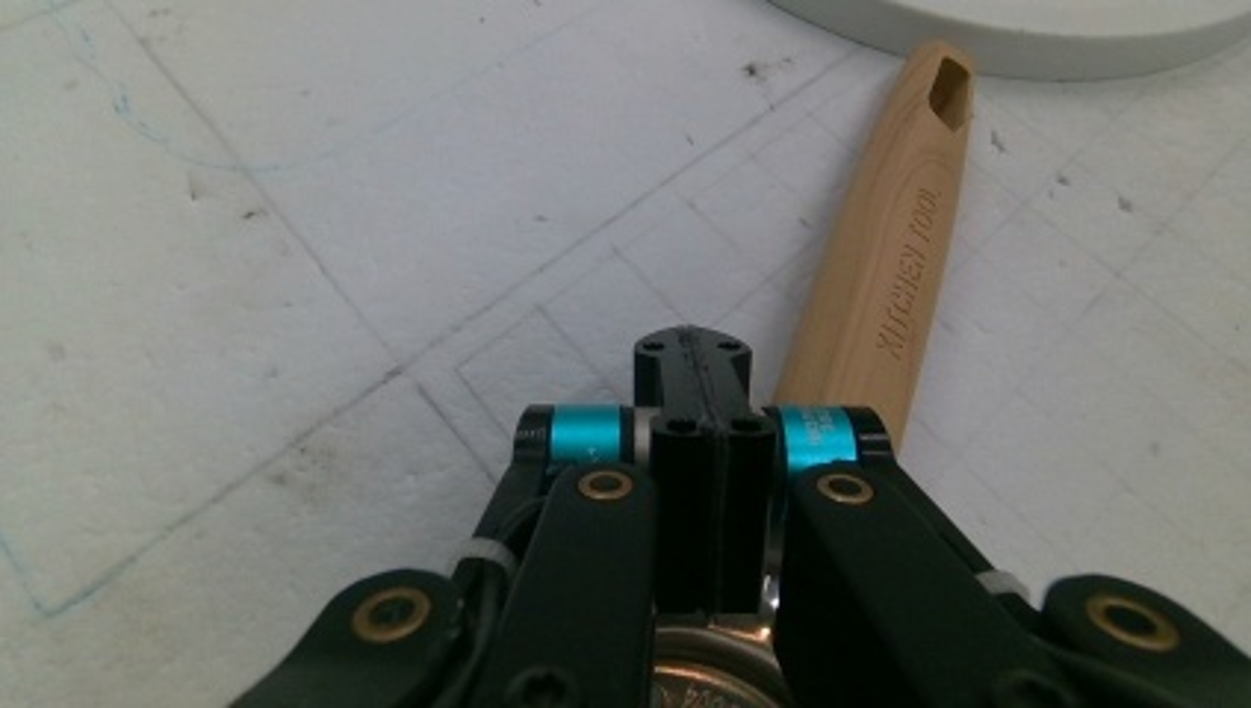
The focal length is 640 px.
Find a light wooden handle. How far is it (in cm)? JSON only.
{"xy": [857, 346], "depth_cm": 9.8}
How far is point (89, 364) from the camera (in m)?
0.113
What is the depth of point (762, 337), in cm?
12.4
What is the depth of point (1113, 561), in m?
0.110
